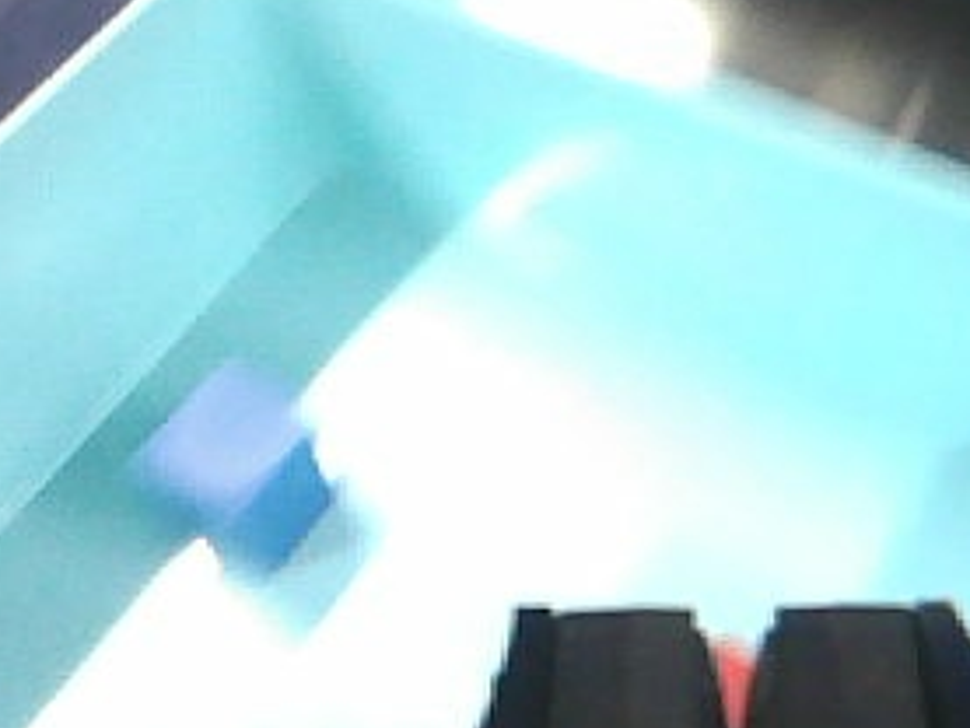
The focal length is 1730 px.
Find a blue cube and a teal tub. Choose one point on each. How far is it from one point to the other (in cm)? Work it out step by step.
Blue cube: at (225, 460), depth ≈ 42.7 cm
Teal tub: at (625, 337), depth ≈ 49.2 cm
Offset in the image plane ≈ 9.8 cm
Depth offset = 49.2 − 42.7 = 6.5 cm
Total distance = √(offset in the image plane² + depth offset²) = √(9.8² + 6.5²) = 11.8 cm
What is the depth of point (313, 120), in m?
0.51
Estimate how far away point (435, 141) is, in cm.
49.1
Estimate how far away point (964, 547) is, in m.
0.45
